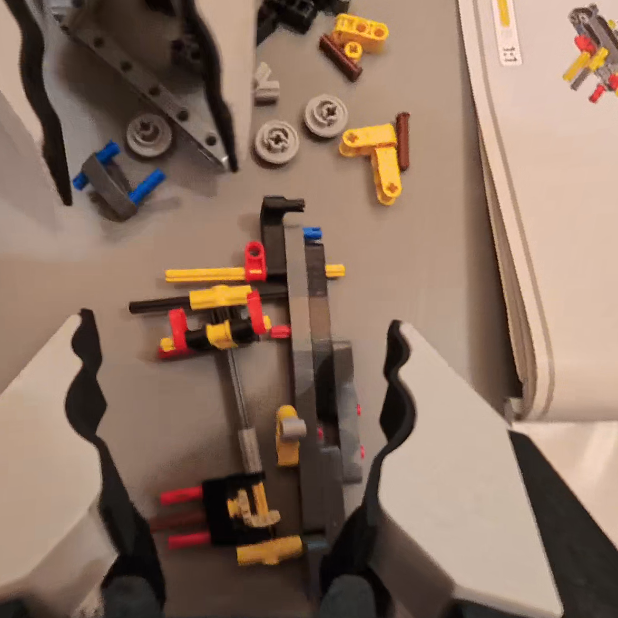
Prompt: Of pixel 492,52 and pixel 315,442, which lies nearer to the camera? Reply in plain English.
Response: Between pixel 492,52 and pixel 315,442, the one that comes first in depth is pixel 315,442.

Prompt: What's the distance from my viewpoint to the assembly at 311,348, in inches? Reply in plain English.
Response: Measured from the camera, the assembly at 311,348 is 6.6 inches away.

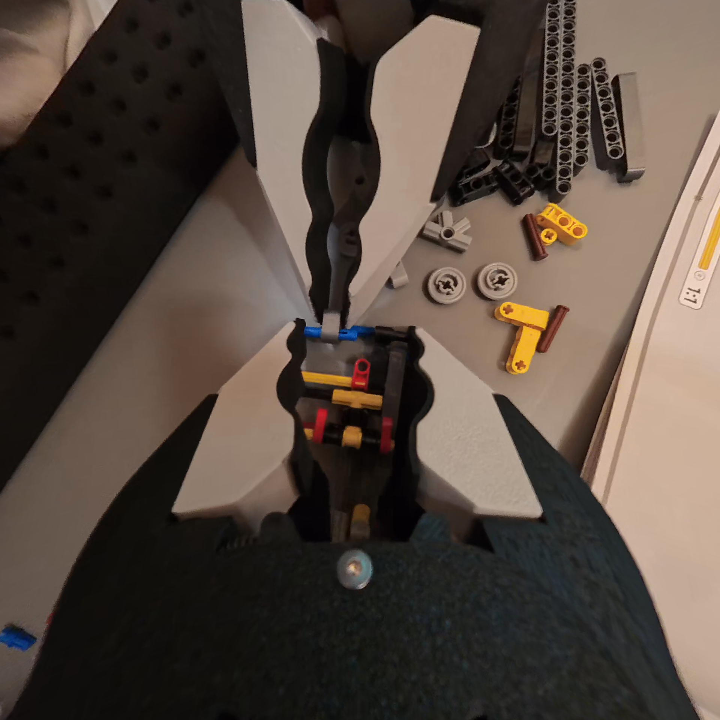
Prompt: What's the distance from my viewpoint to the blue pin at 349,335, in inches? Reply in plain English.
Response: Measured from the camera, the blue pin at 349,335 is 5.3 inches away.

